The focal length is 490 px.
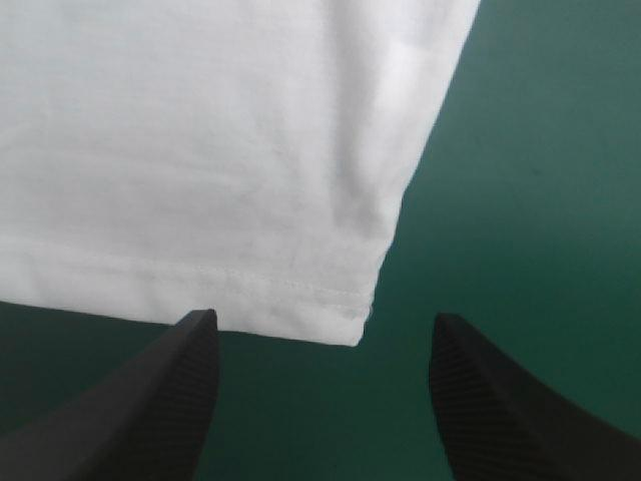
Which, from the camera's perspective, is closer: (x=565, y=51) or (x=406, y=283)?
(x=565, y=51)

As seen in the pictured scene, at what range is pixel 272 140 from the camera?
0.153 m

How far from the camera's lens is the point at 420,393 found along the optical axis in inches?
7.83

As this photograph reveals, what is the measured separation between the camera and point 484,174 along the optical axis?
0.554 ft

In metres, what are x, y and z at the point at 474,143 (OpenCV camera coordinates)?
(0.051, -0.024, 0.164)

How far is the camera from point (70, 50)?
137 mm

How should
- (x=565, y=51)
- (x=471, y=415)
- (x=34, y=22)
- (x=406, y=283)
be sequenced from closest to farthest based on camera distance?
1. (x=471, y=415)
2. (x=34, y=22)
3. (x=565, y=51)
4. (x=406, y=283)

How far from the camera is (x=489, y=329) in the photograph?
0.192 m

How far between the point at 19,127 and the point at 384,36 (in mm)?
108

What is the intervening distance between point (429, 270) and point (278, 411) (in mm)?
79

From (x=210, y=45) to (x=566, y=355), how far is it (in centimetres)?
17.9

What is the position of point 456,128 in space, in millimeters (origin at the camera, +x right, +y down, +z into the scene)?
(44, -29, 161)

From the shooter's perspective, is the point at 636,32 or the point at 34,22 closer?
the point at 34,22

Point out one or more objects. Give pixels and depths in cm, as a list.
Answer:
- T-shirt (201, 150): 15.1 cm

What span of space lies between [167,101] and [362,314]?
0.317ft

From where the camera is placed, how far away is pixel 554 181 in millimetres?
174

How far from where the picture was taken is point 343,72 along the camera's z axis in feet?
0.487

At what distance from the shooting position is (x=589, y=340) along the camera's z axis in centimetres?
20.2
